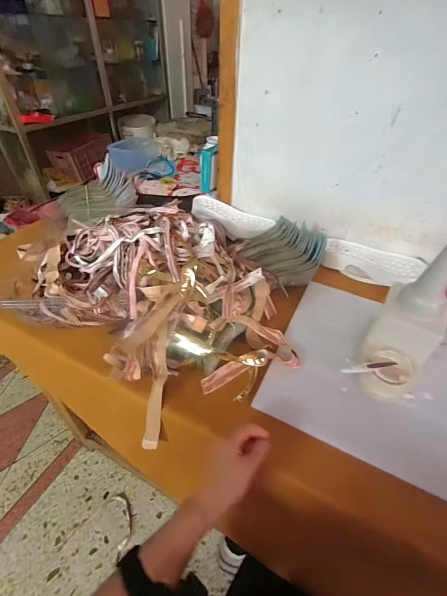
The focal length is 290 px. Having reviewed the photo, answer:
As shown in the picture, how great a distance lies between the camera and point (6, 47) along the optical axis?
160.7 cm

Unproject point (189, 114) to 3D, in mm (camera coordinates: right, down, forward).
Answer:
(-166, -895, 1424)

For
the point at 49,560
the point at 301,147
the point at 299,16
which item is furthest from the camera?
the point at 49,560

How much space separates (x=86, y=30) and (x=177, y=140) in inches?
59.82

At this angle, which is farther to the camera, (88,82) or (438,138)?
(88,82)

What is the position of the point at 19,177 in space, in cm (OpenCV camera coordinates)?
(-133.1, -78.4, 190.1)

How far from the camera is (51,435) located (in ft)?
3.594

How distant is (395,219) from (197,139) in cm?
85.4

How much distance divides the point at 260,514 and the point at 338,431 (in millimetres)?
204

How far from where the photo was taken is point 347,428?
541 millimetres

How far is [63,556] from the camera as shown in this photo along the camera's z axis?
0.858 m

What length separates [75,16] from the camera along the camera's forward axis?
179.7 cm

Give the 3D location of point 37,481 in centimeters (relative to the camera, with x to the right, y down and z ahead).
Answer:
(-63.1, 62.5, 99.1)

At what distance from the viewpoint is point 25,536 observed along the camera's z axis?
0.884m

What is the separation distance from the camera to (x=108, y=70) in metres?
2.200

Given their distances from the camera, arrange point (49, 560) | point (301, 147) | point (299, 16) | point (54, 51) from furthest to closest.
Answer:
point (54, 51), point (49, 560), point (301, 147), point (299, 16)

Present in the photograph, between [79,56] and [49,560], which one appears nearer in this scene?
[49,560]

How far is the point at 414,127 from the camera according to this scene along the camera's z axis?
609mm

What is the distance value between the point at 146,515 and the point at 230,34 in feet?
4.345

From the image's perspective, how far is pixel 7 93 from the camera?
1.614 m

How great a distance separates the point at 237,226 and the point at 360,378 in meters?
0.500

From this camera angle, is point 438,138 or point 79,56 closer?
point 438,138

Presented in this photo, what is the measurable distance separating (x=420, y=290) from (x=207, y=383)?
386mm
